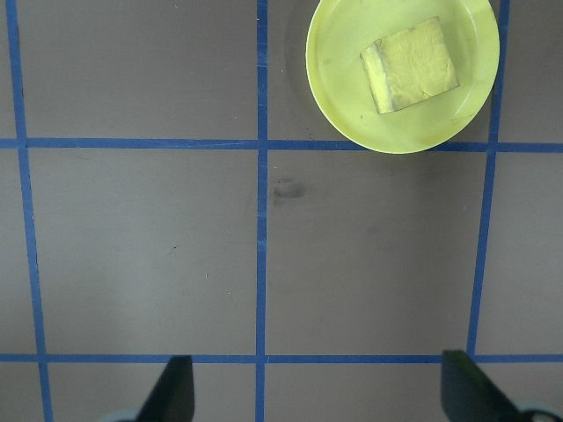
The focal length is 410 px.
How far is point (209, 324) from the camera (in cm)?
44.8
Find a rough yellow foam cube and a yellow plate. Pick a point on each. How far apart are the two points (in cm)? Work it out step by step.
Rough yellow foam cube: at (407, 63), depth ≈ 34.1 cm
Yellow plate: at (345, 26), depth ≈ 39.1 cm
Difference in the image plane ≈ 7.0 cm
Depth difference = 39.1 - 34.1 = 5.0 cm
Straight-line distance = √(difference in the image plane² + depth difference²) = √(7.0² + 5.0²) = 8.6 cm
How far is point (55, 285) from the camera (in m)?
0.436
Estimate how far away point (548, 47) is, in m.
0.401
